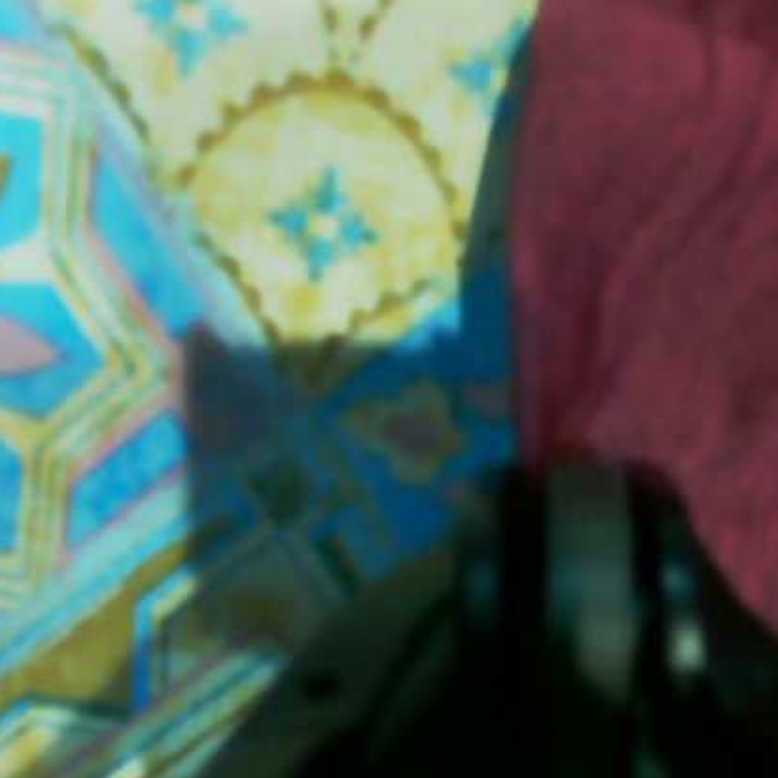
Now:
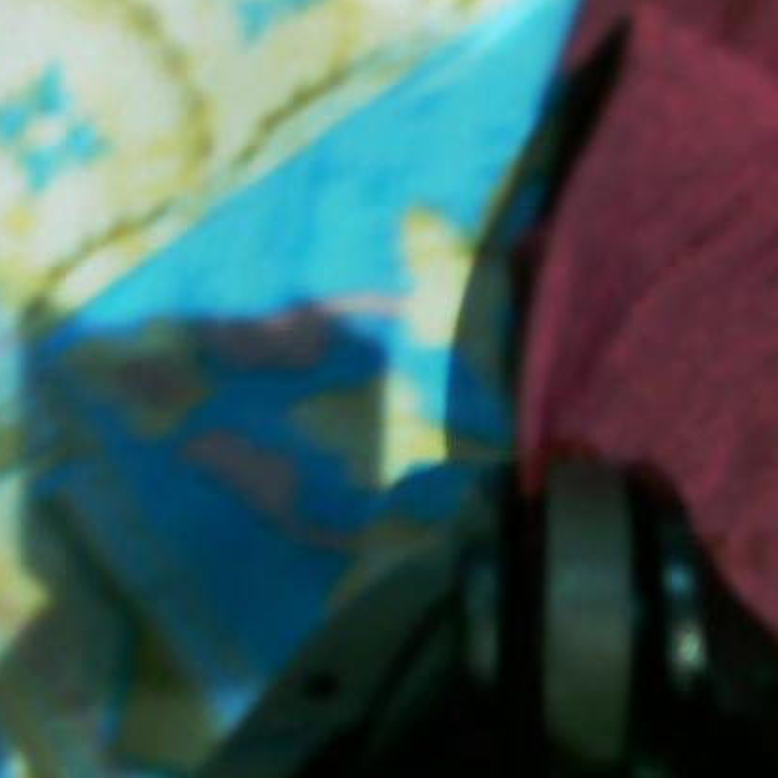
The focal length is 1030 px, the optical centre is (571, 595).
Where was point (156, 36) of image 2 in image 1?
[415, 140]
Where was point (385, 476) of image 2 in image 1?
hidden
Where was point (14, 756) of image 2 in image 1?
hidden
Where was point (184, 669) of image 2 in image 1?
hidden
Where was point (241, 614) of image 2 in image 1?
hidden
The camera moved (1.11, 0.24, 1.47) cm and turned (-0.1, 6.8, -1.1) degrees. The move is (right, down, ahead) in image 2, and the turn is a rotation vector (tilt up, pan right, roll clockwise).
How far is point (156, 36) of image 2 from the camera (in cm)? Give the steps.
Same point in image 1: (415, 140)
Lens distortion: small
Without the rotation = (415, 140) rotated by (0.1, -6.8, 1.1) degrees = (296, 122)
Shift in x = 296 - 156 = 140 px
Pixels from centre = 296 - 571 = -275 px
Depth = (focal length * move right - pixels from centre * move ahead) / shift = (1030 * 1.11 - (-275) * 1.47) / 140 = (1143.3 - (-404.25)) / 140 = 1547.55 / 140 = 11.1 cm
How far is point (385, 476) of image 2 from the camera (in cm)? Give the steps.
Same point in image 1: hidden, so can't triangulate
Depth: about 12.0 cm
